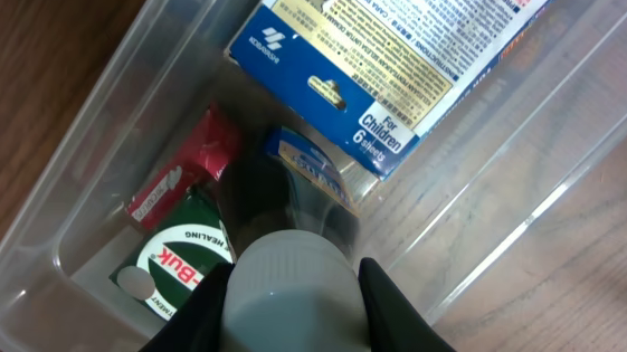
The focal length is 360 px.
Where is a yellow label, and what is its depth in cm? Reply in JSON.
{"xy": [362, 46], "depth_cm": 17.0}
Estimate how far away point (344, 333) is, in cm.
7.0
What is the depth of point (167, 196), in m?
0.178
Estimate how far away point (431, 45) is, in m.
0.169
